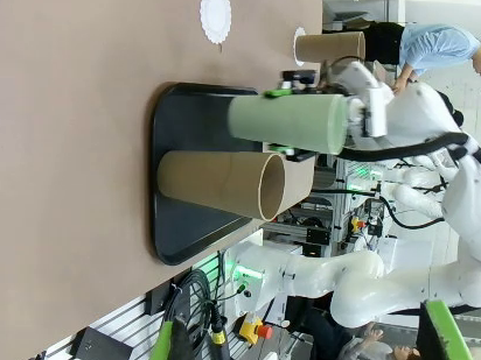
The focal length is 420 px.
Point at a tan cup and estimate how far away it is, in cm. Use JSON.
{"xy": [236, 183], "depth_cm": 50.0}
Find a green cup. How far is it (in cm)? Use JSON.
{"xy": [308, 122], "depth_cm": 56.6}
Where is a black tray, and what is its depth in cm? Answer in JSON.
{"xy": [189, 117], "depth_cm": 61.0}
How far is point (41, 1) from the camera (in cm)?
33.5
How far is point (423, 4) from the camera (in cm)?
369.1
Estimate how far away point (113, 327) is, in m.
0.721
